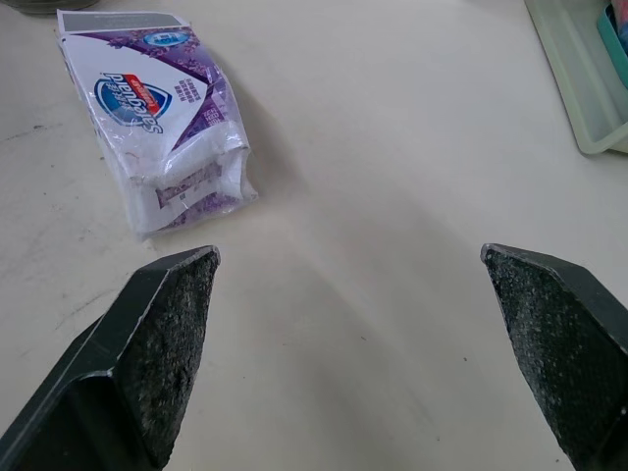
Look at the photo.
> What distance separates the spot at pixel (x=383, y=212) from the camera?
About 203 mm.
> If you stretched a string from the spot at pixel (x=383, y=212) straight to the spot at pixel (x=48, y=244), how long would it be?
About 155 mm.
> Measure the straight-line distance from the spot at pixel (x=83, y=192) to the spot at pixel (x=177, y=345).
About 137 mm.
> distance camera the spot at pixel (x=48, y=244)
About 159 mm.
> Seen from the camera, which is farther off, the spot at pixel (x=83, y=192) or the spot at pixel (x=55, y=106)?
The spot at pixel (x=55, y=106).
